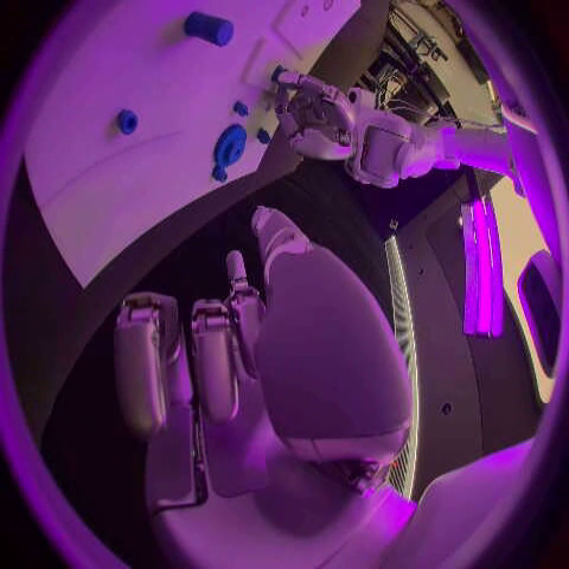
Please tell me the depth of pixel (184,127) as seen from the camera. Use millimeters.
Pixel (184,127) sits about 121 mm away.
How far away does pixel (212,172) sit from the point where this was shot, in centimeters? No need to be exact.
It's 23 cm away.
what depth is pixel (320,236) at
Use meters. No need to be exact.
It's roughly 1.38 m from the lens.
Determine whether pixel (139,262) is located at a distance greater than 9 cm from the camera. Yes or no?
yes
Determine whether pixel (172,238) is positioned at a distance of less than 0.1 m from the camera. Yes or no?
no
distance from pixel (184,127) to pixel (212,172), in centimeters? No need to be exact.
Close to 11 cm.
